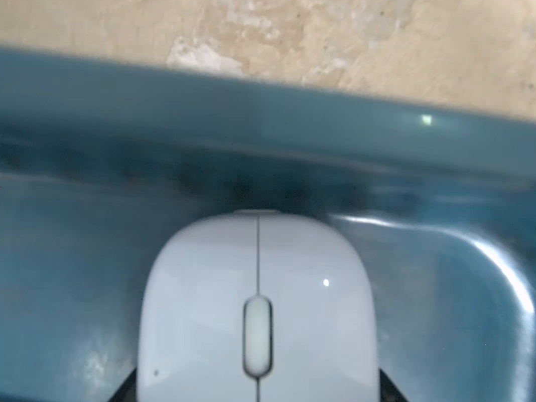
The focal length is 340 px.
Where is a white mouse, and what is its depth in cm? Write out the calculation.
Pixel: (258, 388)
Edge pixels: (138, 357), (376, 357)
Apparent size = 376 − 138 = 238 px
True size ≈ 5.0 cm
Depth = focal length × true size ÷ apparent size = 340 × 5.0 ÷ 238 = 7.1 cm
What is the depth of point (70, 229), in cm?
8.6
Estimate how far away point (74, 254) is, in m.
0.086
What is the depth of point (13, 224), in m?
0.085
